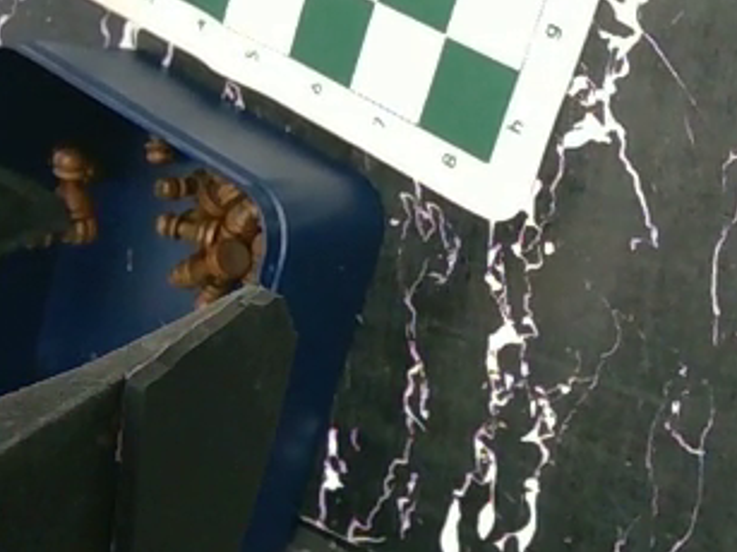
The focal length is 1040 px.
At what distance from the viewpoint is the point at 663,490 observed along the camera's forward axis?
35.8 cm

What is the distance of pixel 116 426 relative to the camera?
0.109 meters

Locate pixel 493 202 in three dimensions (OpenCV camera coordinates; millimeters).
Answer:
(47, -27, 390)

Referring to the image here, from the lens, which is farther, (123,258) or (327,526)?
(123,258)

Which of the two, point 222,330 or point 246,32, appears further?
point 246,32

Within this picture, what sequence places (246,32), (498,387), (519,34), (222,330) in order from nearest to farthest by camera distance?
1. (222,330)
2. (519,34)
3. (498,387)
4. (246,32)

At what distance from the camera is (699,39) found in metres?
0.328

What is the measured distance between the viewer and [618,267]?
0.359 m

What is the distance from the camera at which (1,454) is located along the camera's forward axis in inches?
3.74

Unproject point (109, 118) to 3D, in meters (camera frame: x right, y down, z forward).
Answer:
(-0.118, -0.075, 0.526)

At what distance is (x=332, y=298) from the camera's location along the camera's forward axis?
1.381 ft

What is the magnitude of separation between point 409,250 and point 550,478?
0.104 meters

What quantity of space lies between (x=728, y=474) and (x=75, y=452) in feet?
0.931

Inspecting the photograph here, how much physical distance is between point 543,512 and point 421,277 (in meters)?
0.101

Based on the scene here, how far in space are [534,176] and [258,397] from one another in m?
0.246

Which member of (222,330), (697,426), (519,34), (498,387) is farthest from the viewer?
(498,387)

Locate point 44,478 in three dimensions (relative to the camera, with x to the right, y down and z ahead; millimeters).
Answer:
(-26, 17, 97)

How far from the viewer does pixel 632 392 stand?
361 mm

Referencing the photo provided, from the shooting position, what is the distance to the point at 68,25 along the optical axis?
54.4 cm

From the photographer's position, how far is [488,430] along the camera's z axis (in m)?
0.405

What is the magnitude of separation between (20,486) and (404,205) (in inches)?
13.02

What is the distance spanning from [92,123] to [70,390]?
1.452ft

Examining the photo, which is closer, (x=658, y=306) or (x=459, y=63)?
(x=658, y=306)
